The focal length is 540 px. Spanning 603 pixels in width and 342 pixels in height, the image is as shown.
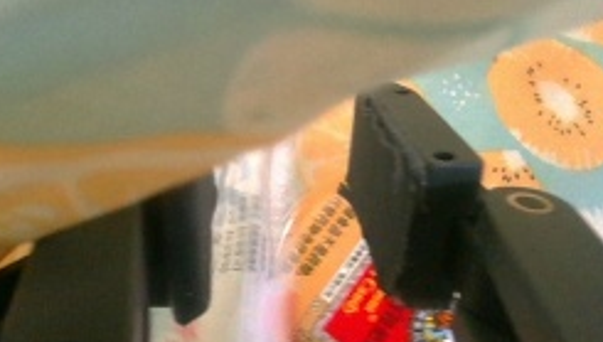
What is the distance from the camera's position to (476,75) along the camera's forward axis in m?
0.18

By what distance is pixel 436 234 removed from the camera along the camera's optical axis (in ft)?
0.28

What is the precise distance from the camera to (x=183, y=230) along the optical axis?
82mm

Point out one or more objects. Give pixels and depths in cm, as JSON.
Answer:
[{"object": "red label", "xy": [370, 338], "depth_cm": 12.4}]

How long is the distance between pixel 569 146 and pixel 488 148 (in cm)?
2.9

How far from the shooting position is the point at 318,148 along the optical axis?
16.1 cm

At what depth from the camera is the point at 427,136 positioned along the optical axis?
8.9 cm

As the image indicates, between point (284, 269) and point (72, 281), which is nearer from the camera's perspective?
point (72, 281)

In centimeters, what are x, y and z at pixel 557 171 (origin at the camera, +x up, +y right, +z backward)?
(0.0, 8.0, -17.8)

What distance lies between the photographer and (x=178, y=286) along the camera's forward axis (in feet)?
0.28

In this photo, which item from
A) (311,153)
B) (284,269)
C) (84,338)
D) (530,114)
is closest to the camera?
(84,338)

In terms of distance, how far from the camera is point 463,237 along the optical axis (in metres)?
0.08

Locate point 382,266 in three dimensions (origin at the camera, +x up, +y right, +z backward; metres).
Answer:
(-0.017, 0.014, -0.098)

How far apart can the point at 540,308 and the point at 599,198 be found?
13.2cm

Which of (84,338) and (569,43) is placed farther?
(569,43)

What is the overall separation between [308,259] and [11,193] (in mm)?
72

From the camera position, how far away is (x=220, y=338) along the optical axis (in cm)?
13.0

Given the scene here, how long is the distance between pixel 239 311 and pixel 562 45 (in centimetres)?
14.7
